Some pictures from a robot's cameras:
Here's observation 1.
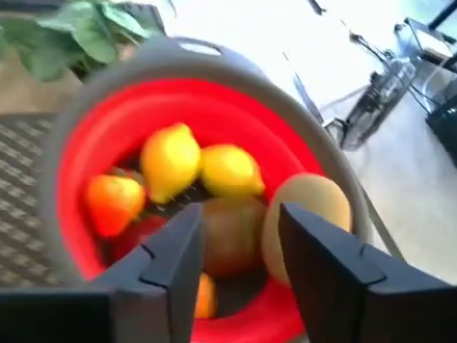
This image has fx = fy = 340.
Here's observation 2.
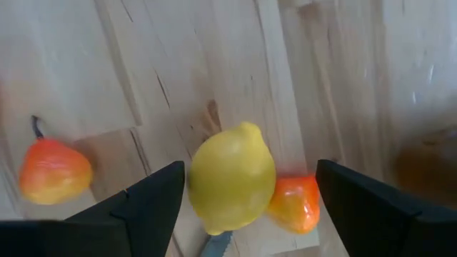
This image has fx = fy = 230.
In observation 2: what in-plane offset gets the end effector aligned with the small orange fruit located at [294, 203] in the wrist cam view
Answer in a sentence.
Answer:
Correction is 0.8 inches right and 0.9 inches down.
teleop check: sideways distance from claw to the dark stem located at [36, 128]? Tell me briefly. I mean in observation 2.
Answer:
Approximately 5.0 inches left.
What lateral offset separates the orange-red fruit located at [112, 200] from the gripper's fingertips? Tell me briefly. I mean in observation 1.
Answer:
Looks like 2.8 inches left.
